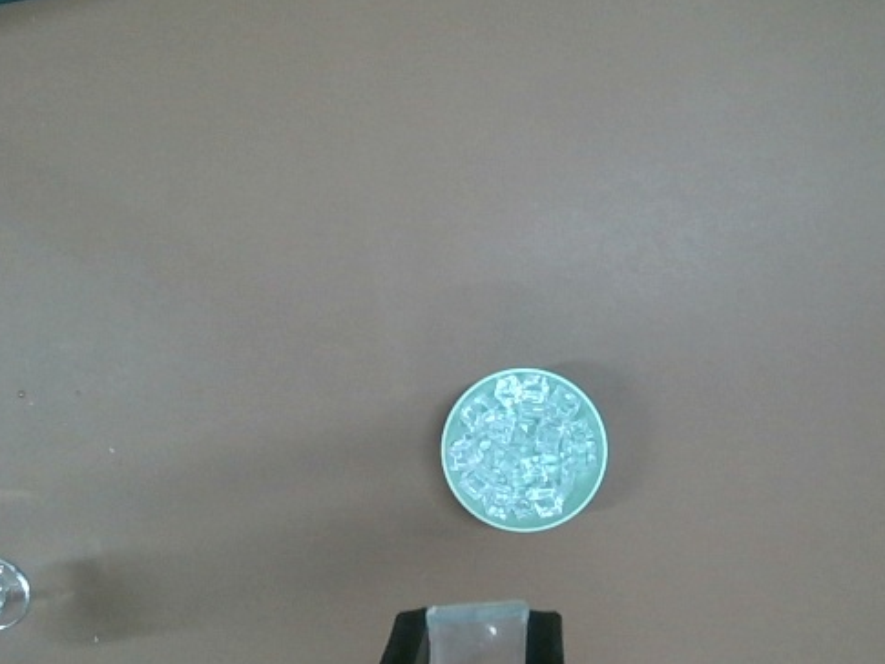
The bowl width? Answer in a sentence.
That'd be about 14cm.
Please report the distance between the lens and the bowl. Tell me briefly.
Maybe 58cm.
